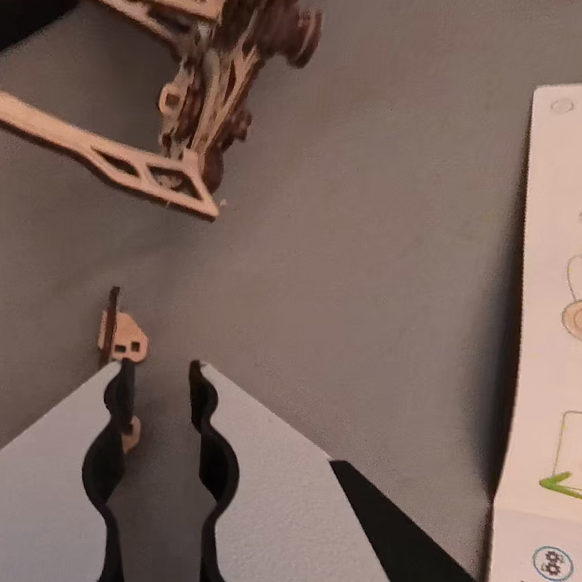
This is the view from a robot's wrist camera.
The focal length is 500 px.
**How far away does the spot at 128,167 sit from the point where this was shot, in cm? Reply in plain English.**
I'd say 12.7 cm.

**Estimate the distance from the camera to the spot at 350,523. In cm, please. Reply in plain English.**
It's about 8.0 cm away.

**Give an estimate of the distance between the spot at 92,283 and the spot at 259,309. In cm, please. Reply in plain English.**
Somewhere around 7.3 cm.

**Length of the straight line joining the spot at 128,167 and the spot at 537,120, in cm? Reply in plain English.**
Close to 15.1 cm.

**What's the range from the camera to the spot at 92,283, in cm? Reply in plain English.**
Estimated at 20.1 cm.

